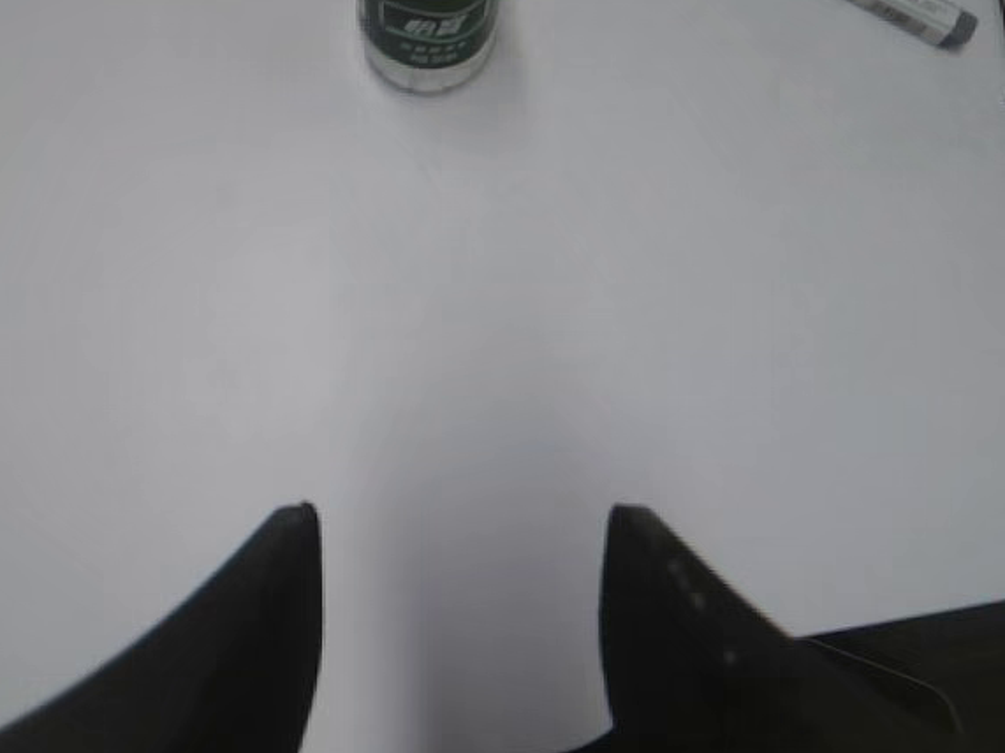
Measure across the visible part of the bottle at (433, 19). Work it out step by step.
Physical size ≈ 5.3 cm
Edges: (361, 19), (495, 19)
Size in pixels = 495 - 361 = 134 px
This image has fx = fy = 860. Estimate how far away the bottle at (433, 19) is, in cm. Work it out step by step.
Distance from the camera = focal length * physical size / size in pixels = 860 * 5.3 / 134 = 34.0 cm
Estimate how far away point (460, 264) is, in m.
0.363
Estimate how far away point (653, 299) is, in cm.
36.2
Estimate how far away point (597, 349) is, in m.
0.356
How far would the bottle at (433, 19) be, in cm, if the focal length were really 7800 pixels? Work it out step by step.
Distance from the camera = focal length * physical size / size in pixels = 7800 * 5.3 / 134 = 308.5 cm
